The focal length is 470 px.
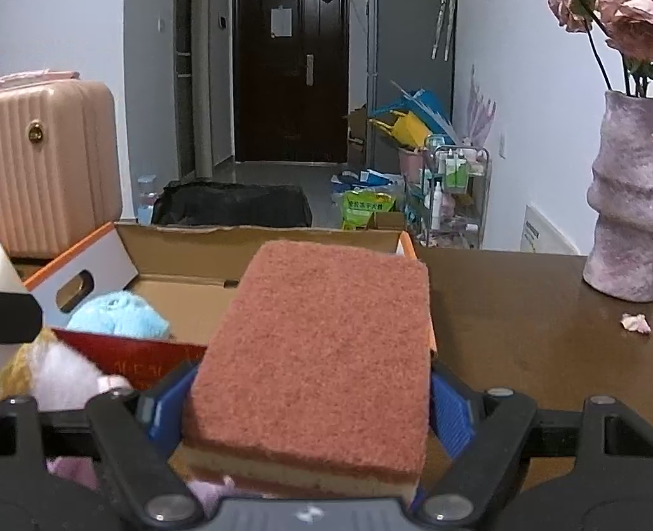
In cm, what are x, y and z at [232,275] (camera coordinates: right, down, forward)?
(-10.3, 1.1, 51.3)

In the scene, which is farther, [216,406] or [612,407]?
[216,406]

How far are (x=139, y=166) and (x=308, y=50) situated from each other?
2369mm

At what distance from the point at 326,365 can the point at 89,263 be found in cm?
39.4

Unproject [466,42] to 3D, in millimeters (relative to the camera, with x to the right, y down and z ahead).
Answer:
(795, -1247, 2365)

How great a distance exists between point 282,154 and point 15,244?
4446 millimetres

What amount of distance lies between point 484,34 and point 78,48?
233.9cm

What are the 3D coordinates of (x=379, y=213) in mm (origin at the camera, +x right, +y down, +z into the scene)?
(274, -269, 2423)

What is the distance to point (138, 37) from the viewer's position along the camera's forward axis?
8.474 ft

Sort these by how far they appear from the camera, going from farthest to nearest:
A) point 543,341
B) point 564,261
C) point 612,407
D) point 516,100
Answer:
point 516,100, point 564,261, point 543,341, point 612,407

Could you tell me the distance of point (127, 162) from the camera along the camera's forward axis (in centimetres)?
273.7

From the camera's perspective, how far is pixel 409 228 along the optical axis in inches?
96.12

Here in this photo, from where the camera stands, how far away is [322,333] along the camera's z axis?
139mm

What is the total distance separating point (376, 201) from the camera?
8.871ft

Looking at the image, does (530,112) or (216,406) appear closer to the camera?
(216,406)

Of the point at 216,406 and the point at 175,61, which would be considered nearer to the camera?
the point at 216,406

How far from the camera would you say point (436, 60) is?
2755 millimetres

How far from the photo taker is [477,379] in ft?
1.199

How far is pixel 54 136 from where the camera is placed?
1.578 feet

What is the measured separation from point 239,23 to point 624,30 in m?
4.748

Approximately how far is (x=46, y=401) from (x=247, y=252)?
290 millimetres

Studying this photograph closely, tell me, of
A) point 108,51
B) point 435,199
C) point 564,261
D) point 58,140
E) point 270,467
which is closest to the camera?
point 270,467

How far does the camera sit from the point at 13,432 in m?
0.072
